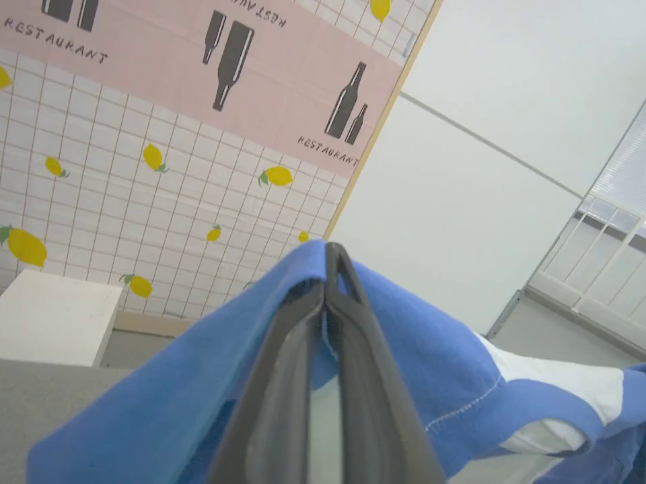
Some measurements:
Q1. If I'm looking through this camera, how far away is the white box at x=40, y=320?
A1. 654 millimeters.

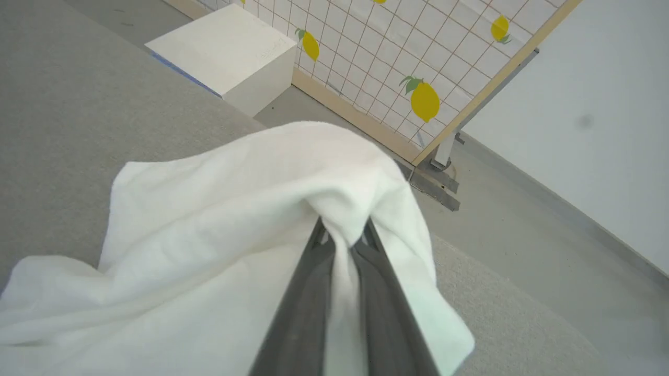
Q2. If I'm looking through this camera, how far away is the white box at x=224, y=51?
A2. 620 millimeters.

